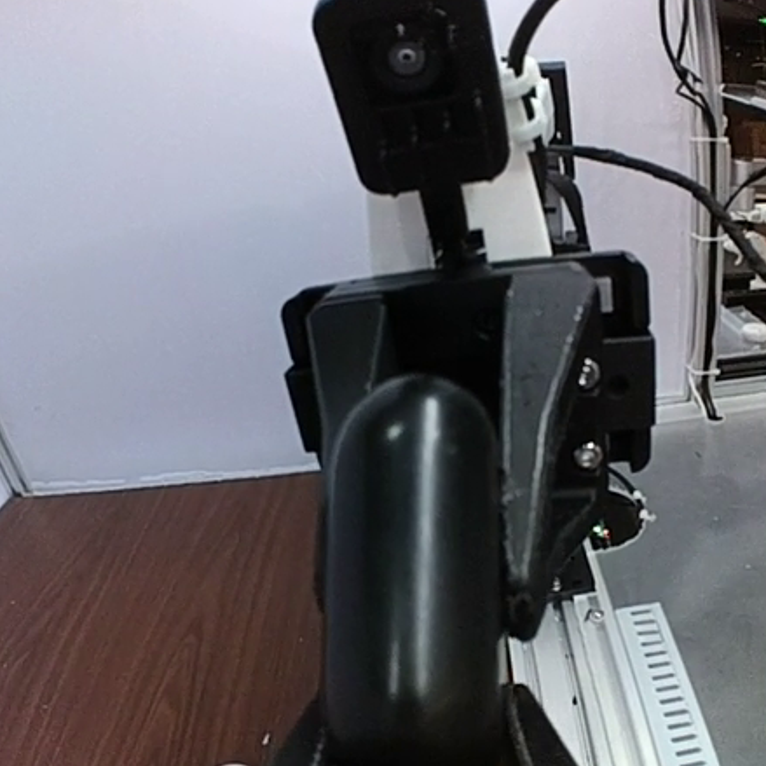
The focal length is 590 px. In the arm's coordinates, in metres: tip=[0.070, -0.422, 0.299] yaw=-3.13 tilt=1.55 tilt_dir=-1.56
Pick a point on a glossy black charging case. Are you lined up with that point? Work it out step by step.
Glossy black charging case: at (416, 581)
Going straight down, the gripper lands at: (422, 711)
Offset right in the picture ≈ 0.005 m
Offset up in the picture ≈ -0.007 m (measured in the arm's xy plane; from this camera angle, the point appears above the landing spot)
Picture right, in the arm's axes = (cos(yaw), sin(yaw)) = (cos(-3.13), sin(-3.13)) = (-1.000, -0.012)
Picture up, in the arm's axes = (-sin(yaw), cos(yaw)) = (0.012, -1.000)
Move = offset right × picture right + offset up × picture up = 0.005 × (-1.000, -0.012) + (-0.007) × (0.012, -1.000) = (-0.005, 0.007) m
New position = tip + move = (0.070, -0.422) + (-0.005, 0.007) = (0.065, -0.415) m
Length of the move = √((-0.005)² + 0.007²) = 0.009 m
Lined up (within 0.02 m)? 0.009 < 0.02, so yes
